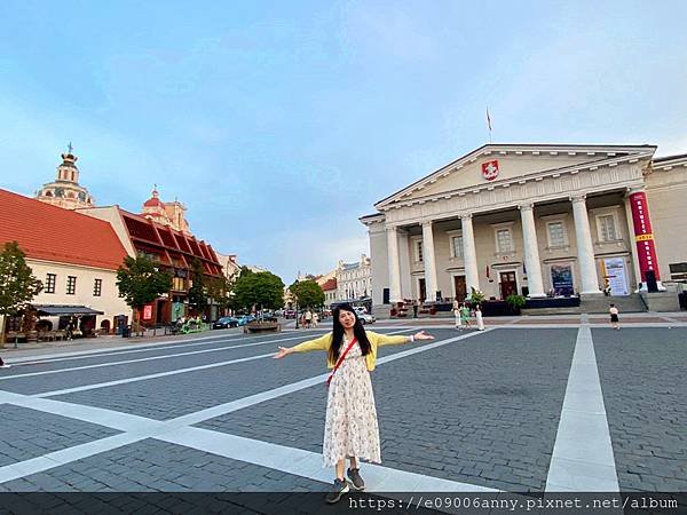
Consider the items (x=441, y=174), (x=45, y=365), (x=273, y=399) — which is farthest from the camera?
(x=441, y=174)

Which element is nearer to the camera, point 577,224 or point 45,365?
point 45,365

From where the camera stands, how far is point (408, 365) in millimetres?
9445

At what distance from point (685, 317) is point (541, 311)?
1049 centimetres

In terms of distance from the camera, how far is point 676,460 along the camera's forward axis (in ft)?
11.3

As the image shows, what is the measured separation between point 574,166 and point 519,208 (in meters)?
5.44

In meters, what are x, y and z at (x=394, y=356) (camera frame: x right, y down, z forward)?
(1.54, 3.00, 11.21)

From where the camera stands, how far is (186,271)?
4928 cm

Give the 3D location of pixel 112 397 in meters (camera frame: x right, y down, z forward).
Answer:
(-4.43, 2.69, 7.10)

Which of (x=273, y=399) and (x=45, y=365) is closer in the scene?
(x=273, y=399)

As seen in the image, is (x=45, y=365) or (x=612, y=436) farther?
(x=45, y=365)

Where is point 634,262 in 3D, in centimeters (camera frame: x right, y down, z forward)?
(2416, 43, 3067)

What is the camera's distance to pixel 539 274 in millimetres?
32344

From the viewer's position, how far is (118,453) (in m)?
4.19

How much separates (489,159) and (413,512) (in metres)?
37.9

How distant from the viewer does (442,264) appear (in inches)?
1594

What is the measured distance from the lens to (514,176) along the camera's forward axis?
34219mm

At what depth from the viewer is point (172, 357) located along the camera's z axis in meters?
14.2

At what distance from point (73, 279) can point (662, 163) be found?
169 feet

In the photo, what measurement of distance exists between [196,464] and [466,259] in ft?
114

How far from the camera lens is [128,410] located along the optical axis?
6.06 metres

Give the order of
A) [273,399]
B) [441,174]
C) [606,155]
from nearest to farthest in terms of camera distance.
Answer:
[273,399] < [606,155] < [441,174]

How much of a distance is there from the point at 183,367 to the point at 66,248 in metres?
30.4
